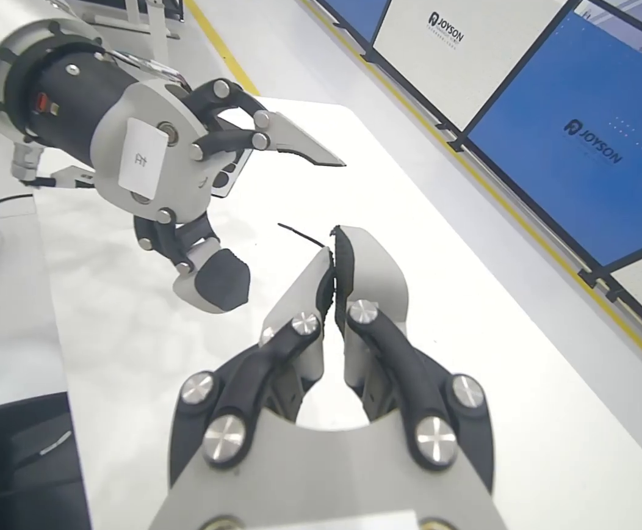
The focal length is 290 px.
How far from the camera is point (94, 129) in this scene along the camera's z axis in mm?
142

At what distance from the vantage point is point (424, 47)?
6.921ft

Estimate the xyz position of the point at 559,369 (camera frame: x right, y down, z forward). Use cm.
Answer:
(37.6, 16.2, 41.4)

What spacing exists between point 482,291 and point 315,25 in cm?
308.9

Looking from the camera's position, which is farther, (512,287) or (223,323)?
(512,287)

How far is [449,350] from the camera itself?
1.212 ft

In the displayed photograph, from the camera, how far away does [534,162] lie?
1779mm

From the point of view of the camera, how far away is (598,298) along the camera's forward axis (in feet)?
5.407

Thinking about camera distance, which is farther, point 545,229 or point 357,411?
point 545,229

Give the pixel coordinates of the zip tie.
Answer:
(301,234)

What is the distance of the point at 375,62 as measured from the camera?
249.0 centimetres

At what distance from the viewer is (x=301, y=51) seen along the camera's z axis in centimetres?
213.3

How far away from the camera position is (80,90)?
13.7 centimetres

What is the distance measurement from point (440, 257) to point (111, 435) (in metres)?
0.462

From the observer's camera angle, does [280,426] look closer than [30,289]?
Yes

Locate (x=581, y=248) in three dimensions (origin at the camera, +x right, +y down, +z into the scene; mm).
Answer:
(1749, -111, 1715)

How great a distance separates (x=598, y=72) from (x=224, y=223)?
7.453 ft

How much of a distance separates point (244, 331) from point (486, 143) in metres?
2.389
